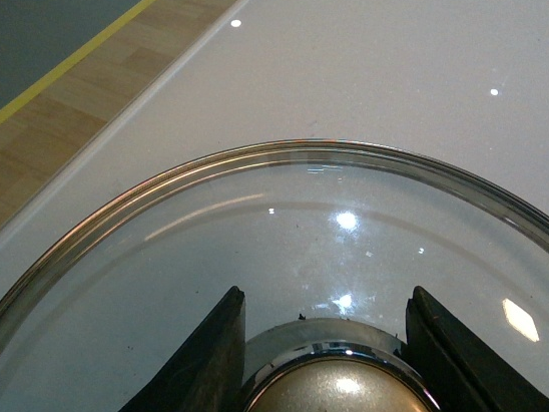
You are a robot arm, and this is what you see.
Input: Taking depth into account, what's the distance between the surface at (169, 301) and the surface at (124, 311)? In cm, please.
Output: Approximately 1.8 centimetres.
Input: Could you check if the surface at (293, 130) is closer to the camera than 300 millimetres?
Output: yes
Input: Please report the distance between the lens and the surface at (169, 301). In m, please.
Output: Roughly 0.162 metres from the viewpoint.
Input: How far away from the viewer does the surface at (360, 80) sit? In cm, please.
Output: 22.7 centimetres from the camera.
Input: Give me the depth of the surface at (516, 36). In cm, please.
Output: Looks like 25.0 centimetres.
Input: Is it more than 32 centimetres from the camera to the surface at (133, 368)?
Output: no
